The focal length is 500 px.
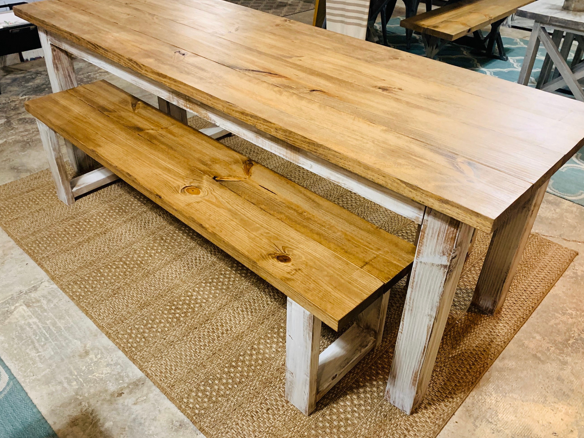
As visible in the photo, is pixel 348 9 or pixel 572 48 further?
pixel 572 48

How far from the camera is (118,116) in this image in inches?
80.9

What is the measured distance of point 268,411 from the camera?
151 centimetres

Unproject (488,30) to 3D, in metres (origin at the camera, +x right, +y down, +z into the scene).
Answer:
(1.97, -1.89, 4.98)

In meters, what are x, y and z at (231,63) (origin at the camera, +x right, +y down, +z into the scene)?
(-0.20, -0.52, 1.65)

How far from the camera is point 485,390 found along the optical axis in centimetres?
160

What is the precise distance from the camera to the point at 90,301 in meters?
1.87

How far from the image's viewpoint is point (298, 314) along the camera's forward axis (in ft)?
4.23

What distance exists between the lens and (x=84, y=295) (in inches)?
74.4

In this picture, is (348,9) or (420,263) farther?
(348,9)

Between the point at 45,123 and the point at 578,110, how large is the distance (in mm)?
1934

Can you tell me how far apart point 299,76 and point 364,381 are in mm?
988

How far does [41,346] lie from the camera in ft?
5.61

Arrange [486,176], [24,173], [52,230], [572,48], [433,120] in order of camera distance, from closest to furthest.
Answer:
[486,176]
[433,120]
[52,230]
[24,173]
[572,48]

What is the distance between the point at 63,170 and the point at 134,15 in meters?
0.76

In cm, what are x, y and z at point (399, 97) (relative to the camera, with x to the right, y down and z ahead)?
(31, -35, 144)

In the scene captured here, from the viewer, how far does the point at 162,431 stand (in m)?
1.46

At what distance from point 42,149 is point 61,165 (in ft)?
2.42

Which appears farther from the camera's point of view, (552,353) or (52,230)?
(52,230)

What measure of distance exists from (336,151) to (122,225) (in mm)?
1396

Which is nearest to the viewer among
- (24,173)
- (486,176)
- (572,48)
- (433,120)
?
(486,176)

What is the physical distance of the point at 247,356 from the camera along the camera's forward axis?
5.51 ft

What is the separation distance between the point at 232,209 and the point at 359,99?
49 centimetres
